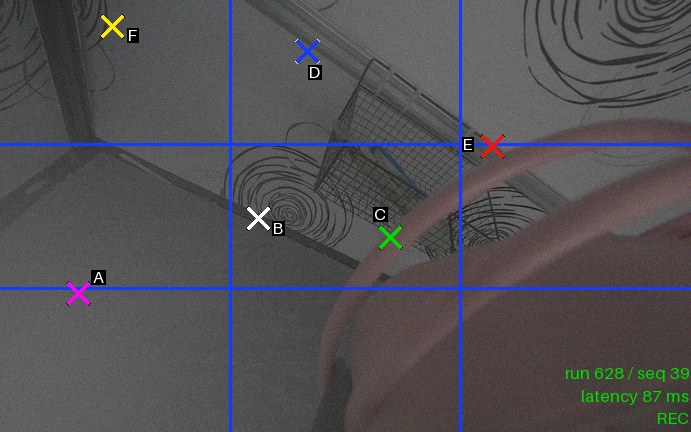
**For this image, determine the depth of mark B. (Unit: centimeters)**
67

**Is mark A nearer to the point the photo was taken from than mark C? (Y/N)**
N.

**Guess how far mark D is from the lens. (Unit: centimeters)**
43

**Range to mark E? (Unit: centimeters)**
44

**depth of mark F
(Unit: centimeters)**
46

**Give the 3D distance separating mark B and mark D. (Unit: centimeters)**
38

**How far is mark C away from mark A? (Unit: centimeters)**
56

